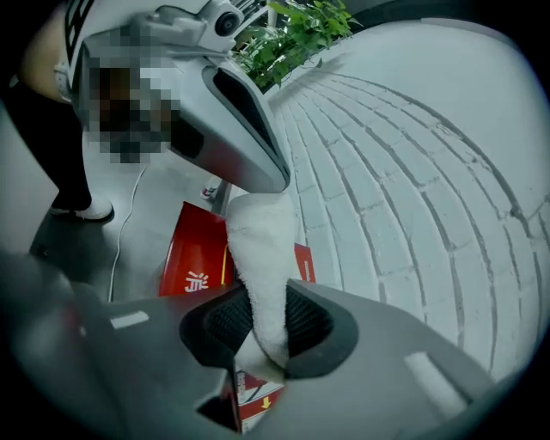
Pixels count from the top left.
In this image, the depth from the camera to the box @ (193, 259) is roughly 87 mm.
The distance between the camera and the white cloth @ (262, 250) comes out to 74 mm.
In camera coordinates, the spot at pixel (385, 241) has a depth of 179 mm.
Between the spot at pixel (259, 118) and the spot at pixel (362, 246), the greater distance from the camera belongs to the spot at pixel (362, 246).
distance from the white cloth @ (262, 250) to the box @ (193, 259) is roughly 57 mm
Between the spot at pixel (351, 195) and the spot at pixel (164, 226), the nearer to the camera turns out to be the spot at pixel (351, 195).
